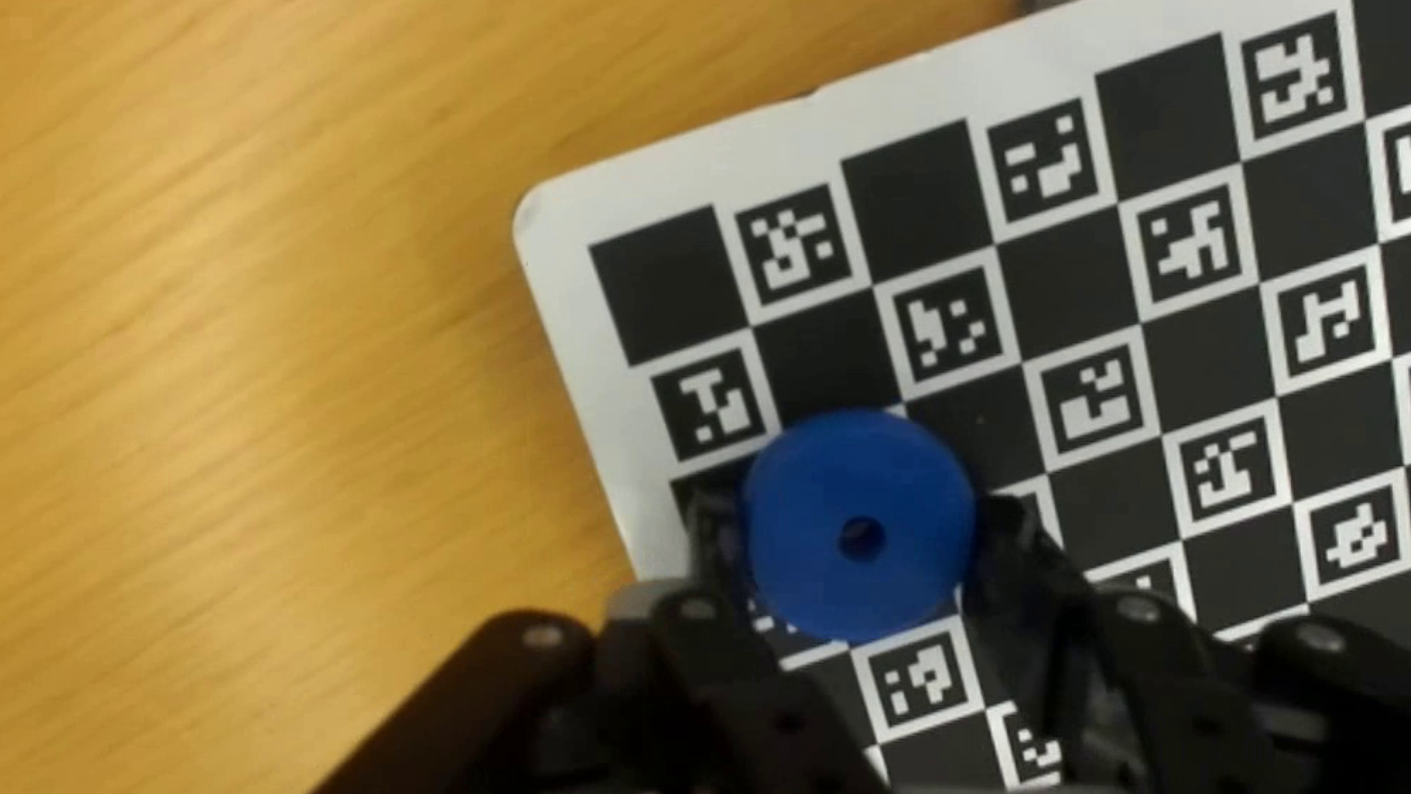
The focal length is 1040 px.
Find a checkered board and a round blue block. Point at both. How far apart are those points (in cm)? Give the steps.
Checkered board: pixel (1151, 238), depth ≈ 16.3 cm
Round blue block: pixel (856, 492), depth ≈ 16.2 cm
Gap across the image ≈ 6.1 cm
Depth gap = 16.3 - 16.2 = 0.1 cm
Total distance = √(gap across the image² + depth gap²) = √(6.1² + 0.1²) = 6.1 cm
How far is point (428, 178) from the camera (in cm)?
17.3
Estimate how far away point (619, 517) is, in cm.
16.9
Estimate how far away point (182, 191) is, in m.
0.172
